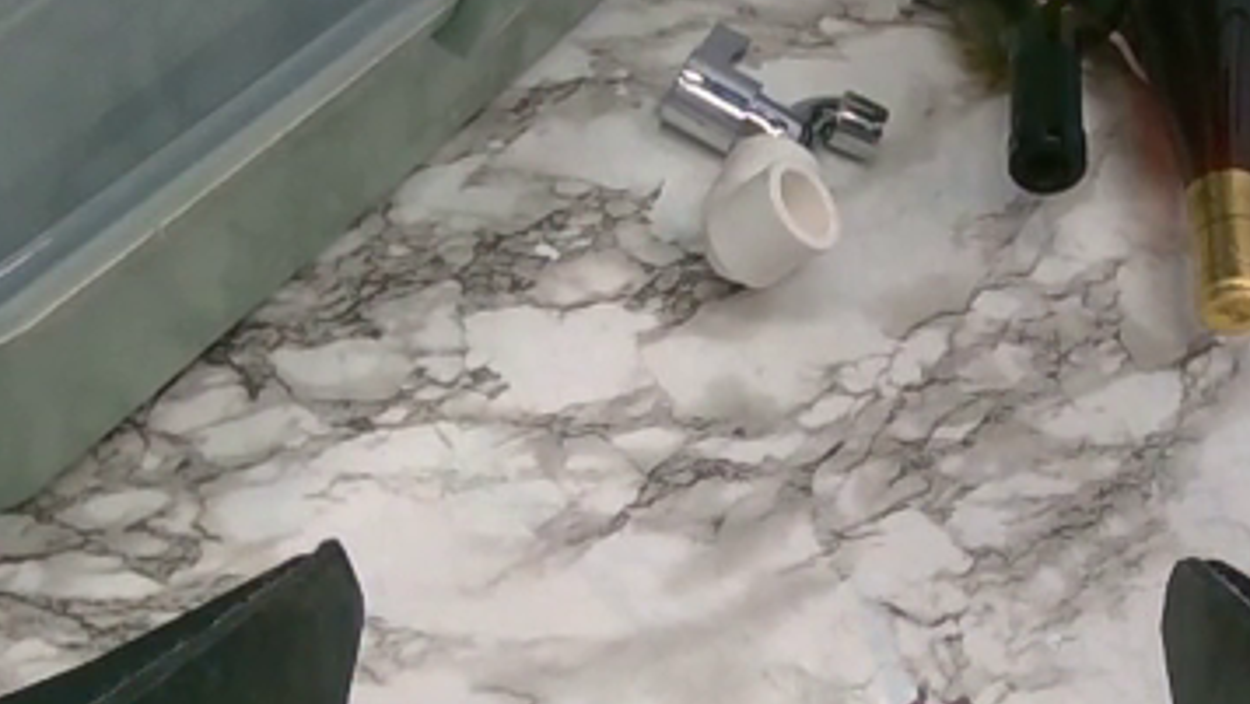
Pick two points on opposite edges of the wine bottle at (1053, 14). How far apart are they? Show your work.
Physical span ≈ 6.5 cm
Edge pixels: (961, 14), (1118, 14)
Apparent span = 1118 - 961 = 157 px
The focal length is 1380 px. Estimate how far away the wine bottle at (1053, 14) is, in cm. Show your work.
Depth = focal length * physical span / apparent span = 1380 * 6.5 / 157 = 57.1 cm
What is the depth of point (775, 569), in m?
0.436
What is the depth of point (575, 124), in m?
0.502
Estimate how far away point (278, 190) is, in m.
0.352
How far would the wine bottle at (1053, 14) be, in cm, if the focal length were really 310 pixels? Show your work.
Depth = focal length * physical span / apparent span = 310 * 6.5 / 157 = 12.8 cm
